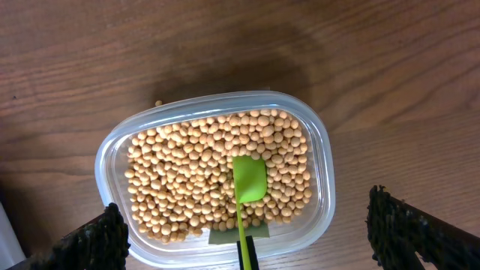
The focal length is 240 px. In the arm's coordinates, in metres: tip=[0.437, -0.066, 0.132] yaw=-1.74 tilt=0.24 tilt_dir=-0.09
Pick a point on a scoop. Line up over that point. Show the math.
Scoop: pixel (249, 168)
Going straight down, the gripper lands at: (240, 159)
Gap right in the picture ≈ 0.006 m
Gap up in the picture ≈ -0.006 m
Picture right, in the arm's axes = (cos(yaw), sin(yaw)) = (cos(-1.74), sin(-1.74)) = (-0.168, -0.986)
Picture up, in the arm's axes = (-sin(yaw), cos(yaw)) = (0.986, -0.168)
Move = gap right * picture right + gap up * picture up = 0.006 * (-0.168, -0.986) + (-0.006) * (0.986, -0.168) = (-0.007, -0.005) m
Target = tip + move = (0.437, -0.066) + (-0.007, -0.005) = (0.430, -0.071) m
Length of the move = sqrt((-0.007)^2 + (-0.005)^2) = 0.009 m
Lined up before the move (within 0.02 m)? 0.009 < 0.02, so yes
